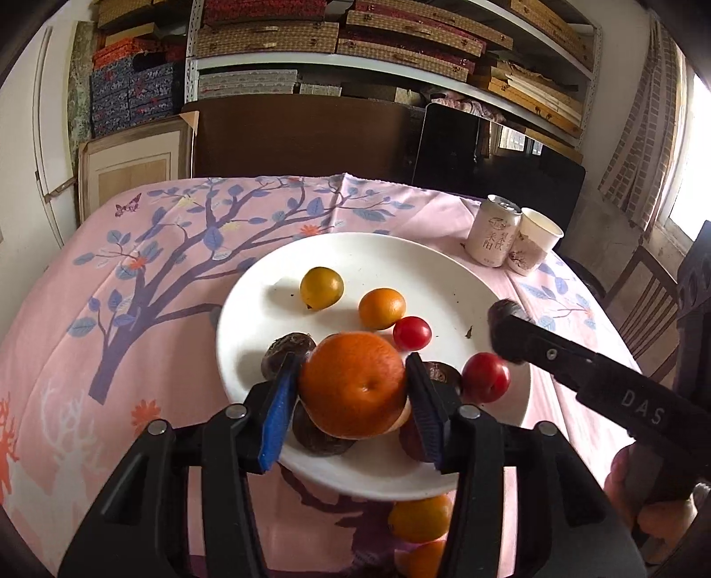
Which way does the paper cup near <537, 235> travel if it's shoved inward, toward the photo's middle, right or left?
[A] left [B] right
A
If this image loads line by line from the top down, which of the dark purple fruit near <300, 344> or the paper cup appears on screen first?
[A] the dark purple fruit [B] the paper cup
B
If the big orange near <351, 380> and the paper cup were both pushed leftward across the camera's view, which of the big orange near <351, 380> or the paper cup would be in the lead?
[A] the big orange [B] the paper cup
A
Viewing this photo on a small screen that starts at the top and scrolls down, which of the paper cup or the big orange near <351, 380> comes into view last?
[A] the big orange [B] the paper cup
A
